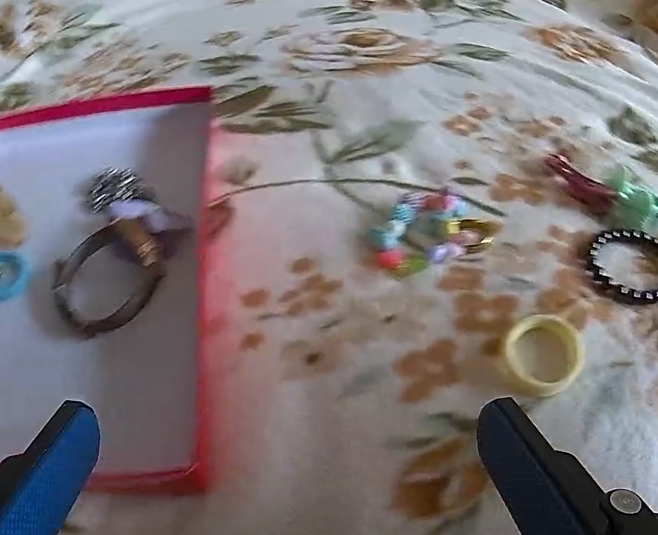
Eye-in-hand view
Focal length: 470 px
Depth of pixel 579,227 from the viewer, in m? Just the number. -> 0.248
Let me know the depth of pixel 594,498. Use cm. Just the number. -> 6.8
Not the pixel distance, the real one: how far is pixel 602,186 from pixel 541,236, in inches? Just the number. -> 2.8
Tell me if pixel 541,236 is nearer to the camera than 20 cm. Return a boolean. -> False
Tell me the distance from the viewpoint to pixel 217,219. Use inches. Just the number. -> 10.4
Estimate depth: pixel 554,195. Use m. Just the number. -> 0.271
